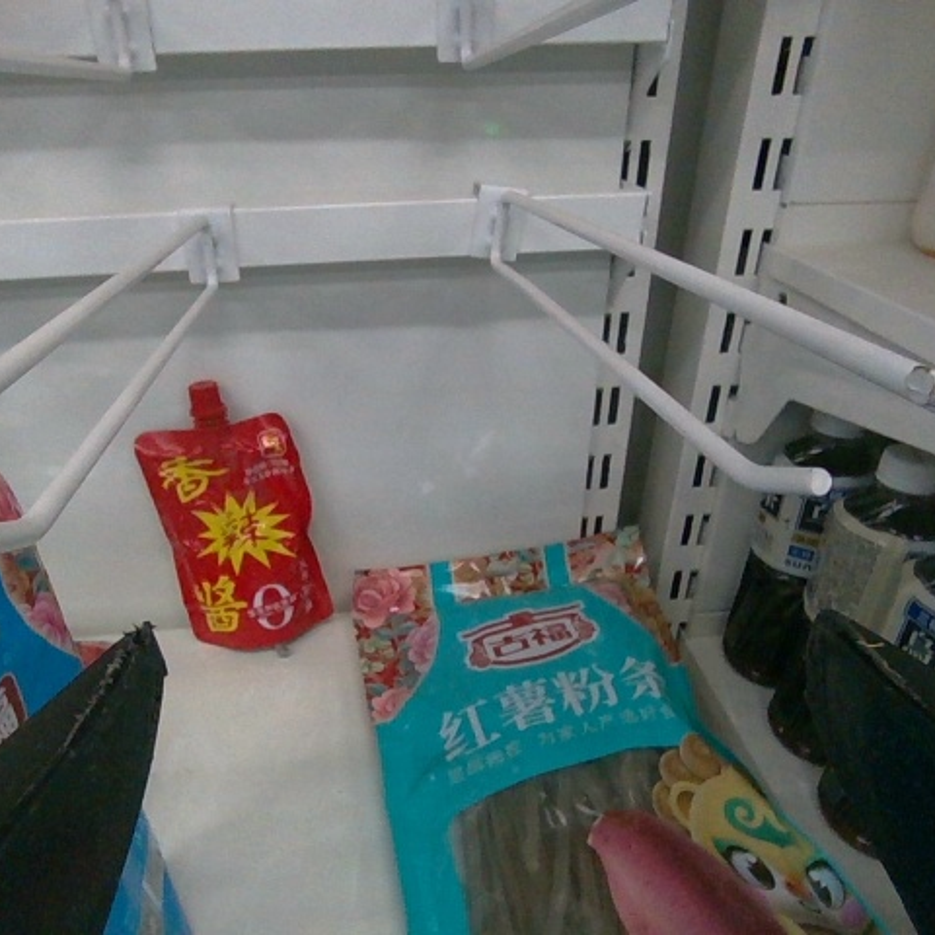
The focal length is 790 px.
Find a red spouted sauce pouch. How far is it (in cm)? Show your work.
Location: (232, 523)
Edges: (168, 537), (308, 490)
Span in pixels = sqrt((308 - 168)^2 + (537 - 490)^2) = 148 px
Real span: about 9.1 cm
Depth = focal length * real span / span in pixels = 790 * 9.1 / 148 = 48.6 cm
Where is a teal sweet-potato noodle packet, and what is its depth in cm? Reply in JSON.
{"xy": [567, 762], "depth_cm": 37.4}
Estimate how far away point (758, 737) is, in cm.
51.1
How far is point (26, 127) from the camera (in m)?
0.370
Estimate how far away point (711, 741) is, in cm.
39.3
